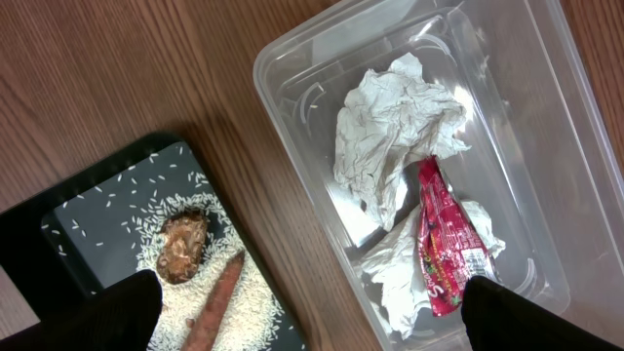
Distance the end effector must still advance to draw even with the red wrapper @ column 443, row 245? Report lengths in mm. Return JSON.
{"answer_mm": 148}
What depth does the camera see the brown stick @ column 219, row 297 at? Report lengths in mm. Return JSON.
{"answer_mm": 290}
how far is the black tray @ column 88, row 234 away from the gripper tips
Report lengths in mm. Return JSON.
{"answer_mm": 296}
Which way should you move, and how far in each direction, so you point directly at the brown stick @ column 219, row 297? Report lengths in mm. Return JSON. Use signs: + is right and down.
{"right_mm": -85, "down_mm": 155}
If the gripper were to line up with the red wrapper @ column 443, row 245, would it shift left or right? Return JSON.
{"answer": "right"}
